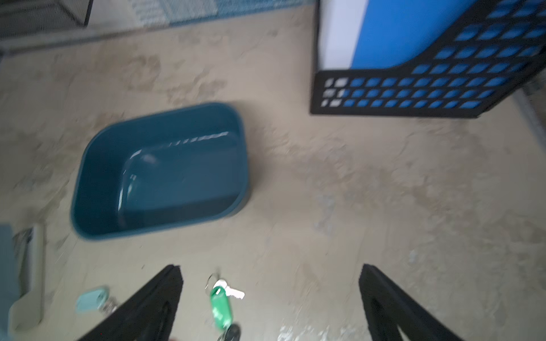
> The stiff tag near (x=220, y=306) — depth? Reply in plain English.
The distance from the camera to the stiff tag near (x=220, y=306) is 25.2 cm.
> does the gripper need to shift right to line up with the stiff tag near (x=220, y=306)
nope
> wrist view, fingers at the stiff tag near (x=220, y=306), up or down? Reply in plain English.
To line up on the stiff tag near (x=220, y=306), the camera view shows the gripper should go down.
